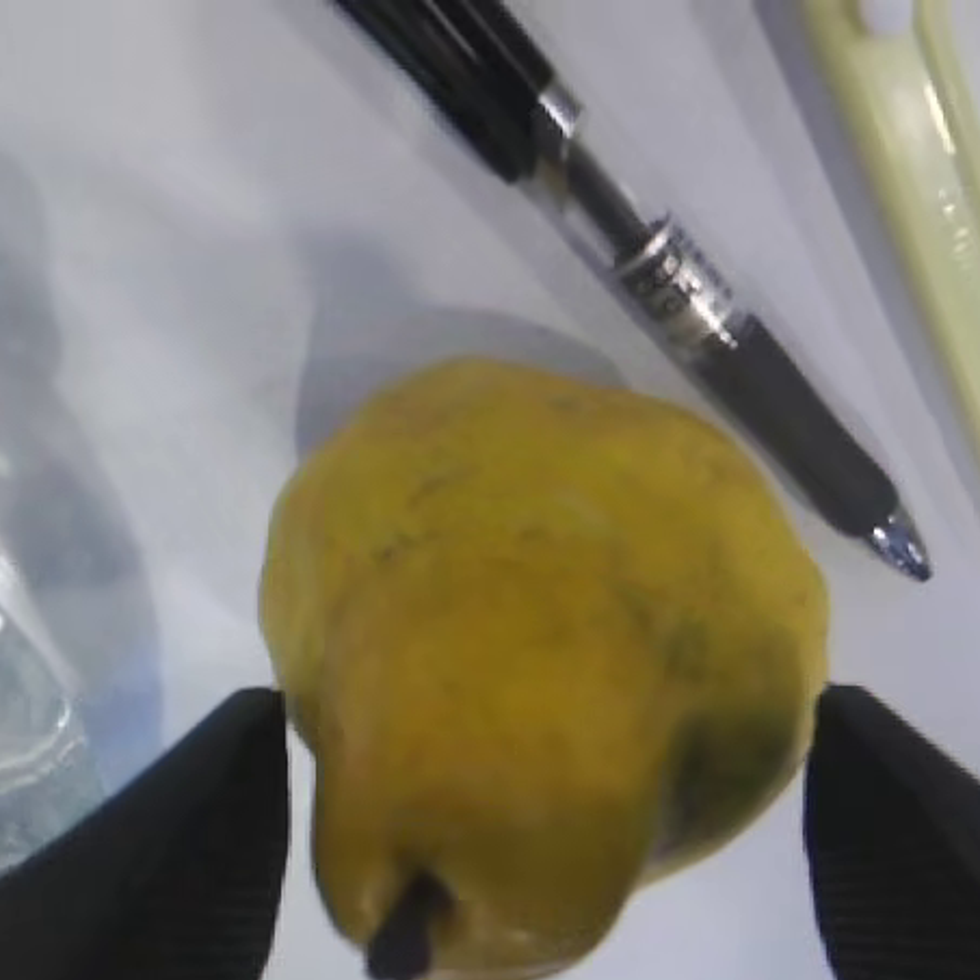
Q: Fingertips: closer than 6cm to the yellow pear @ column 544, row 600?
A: Yes
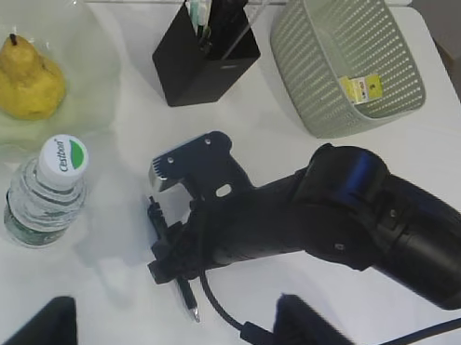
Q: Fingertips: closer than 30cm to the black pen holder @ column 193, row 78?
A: No
